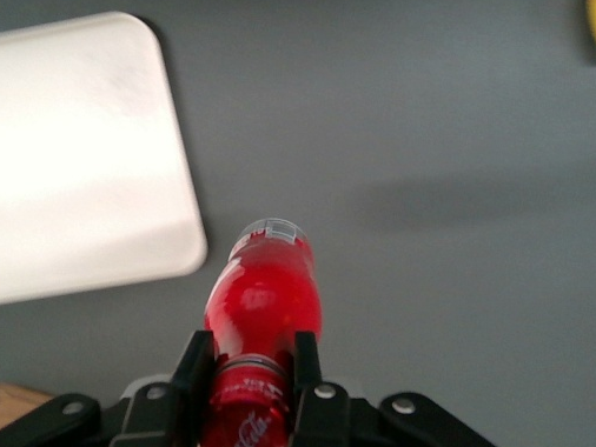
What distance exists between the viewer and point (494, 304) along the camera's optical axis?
531 mm

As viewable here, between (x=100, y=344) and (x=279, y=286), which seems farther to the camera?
(x=100, y=344)

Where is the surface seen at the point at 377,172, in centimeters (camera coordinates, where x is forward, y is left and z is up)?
(47.1, -8.1, 5.3)

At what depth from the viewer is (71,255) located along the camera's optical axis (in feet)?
1.590

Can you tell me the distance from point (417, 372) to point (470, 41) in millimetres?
375

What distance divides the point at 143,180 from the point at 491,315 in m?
0.418

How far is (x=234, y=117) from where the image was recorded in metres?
0.444

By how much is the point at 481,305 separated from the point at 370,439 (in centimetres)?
47.3

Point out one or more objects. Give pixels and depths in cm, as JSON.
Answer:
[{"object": "coke bottle", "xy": [257, 324], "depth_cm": 16.3}, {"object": "cream-white tray", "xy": [22, 161], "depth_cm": 44.6}]

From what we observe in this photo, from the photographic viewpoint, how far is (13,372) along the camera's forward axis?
1.749 feet

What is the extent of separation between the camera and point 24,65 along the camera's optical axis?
0.414m

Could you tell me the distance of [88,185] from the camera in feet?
1.506

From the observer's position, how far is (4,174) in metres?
0.450

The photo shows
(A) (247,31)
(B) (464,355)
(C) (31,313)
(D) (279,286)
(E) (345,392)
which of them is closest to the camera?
(E) (345,392)

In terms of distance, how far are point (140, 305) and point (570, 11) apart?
1.742 ft

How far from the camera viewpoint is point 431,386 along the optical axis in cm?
56.6

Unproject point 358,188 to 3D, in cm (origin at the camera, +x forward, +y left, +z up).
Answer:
(47.6, -6.3, 3.7)

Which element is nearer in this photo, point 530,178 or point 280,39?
point 280,39
